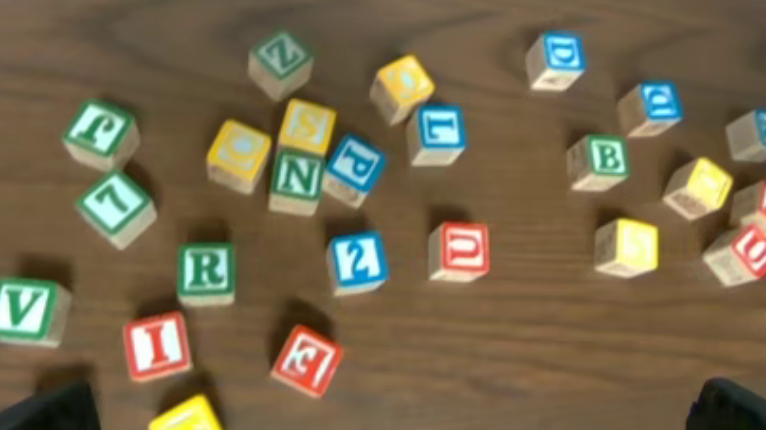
In the picture, would the red-faced block seen at (154, 347) be moved right or left to get to the yellow block seen at (306, 131)? Answer: Right.
To get the yellow block seen at (306, 131) to the red-faced block seen at (154, 347), which way does it have to go in the frame: down or up? Answer: Down.
